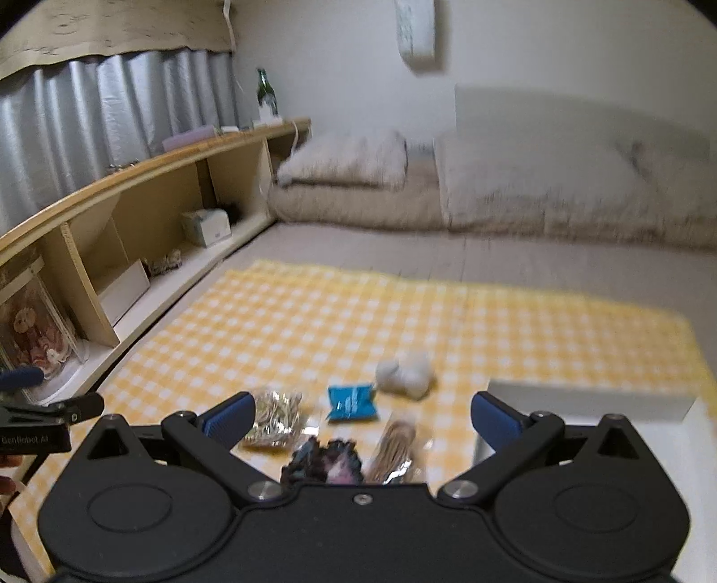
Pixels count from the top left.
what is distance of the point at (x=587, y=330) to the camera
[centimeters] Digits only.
46.5

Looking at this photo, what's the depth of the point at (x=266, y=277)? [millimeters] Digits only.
691

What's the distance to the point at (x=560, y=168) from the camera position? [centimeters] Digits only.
77.6

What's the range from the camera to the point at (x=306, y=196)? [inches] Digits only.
36.2

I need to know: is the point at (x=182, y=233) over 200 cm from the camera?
no

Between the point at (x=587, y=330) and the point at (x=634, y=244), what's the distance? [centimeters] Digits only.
50.2

